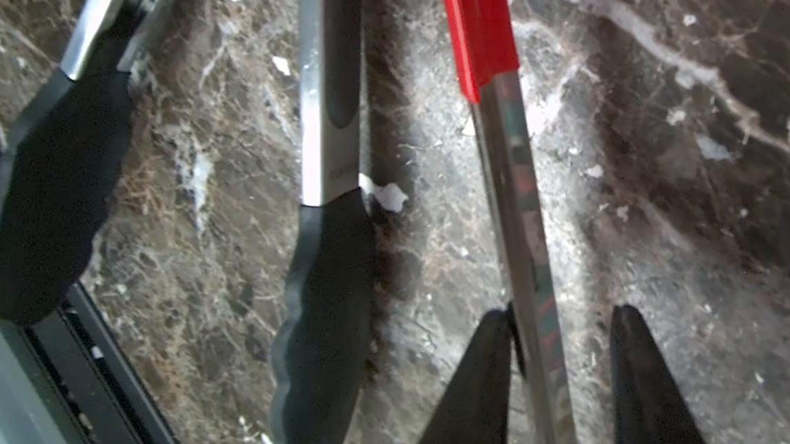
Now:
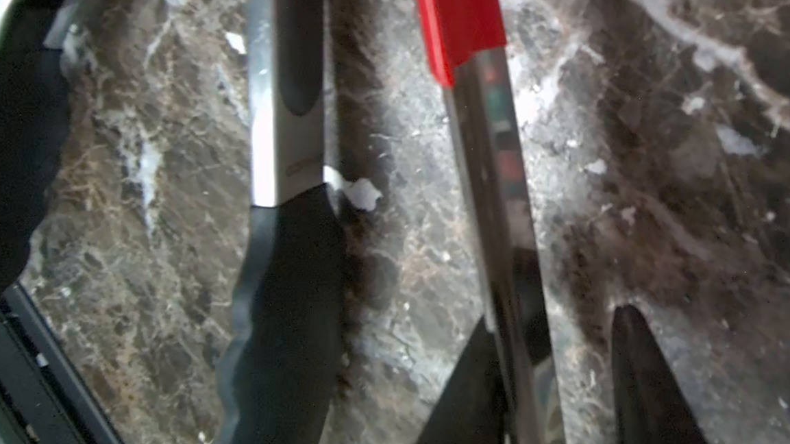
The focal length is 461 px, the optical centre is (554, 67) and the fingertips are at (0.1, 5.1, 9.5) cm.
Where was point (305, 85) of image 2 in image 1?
[346, 102]
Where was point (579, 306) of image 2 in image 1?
[581, 295]
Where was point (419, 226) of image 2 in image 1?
[441, 225]
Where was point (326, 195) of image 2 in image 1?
[360, 198]
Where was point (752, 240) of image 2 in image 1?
[729, 233]
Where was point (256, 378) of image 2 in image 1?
[305, 354]
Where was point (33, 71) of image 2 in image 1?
[105, 91]
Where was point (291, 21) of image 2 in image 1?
[336, 49]
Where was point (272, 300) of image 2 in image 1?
[318, 286]
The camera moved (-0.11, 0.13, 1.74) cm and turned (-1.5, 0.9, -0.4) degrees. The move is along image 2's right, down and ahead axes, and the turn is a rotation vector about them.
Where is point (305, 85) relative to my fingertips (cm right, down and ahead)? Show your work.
In image 1: (346, 102)
Lens distortion: small
Corrected for the turn = (346, 102) rotated by (1.5, -0.9, 0.4) degrees = (337, 89)
Disparity in x = 337 - 305 = 32 px
Pixels from centre = 337 - 554 = -217 px
Depth = (focal length · move right - pixels from centre · move ahead) / disparity = (461 · (-0.11) - (-217) · 1.74) / 32 = (-50.71 - (-377.58)) / 32 = 326.87 / 32 = 10.2 cm
Right of the camera = (x - centre x) · depth / focal length = (305 - 554) · 10.2 / 461 = -5.5 cm
Down from the camera = (y - centre y) · depth / focal length = (85 - 67) · 10.2 / 461 = 0.4 cm
From the fingertips = (right, down, depth) - fingertips = (-5.5, 0.4, 10.2) - (0.1, 5.1, 9.5) = (-5.6, -4.7, 0.7) cm
Between the fingers? no
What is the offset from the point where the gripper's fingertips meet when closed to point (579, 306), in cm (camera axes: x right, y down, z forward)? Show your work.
In image 1: (581, 295)
Lens distortion: small, but non-square pixels can throw off triangulation
Depth by eye ≈ 11.0 cm
Right of the camera ≈ 0.6 cm
Down from the camera ≈ 5.3 cm
From the fingertips = (right, down, depth) - fingertips = (0.6, 5.3, 11.0) - (0.1, 5.1, 9.5) = (0.5, 0.2, 1.5) cm
Between the fingers? maybe
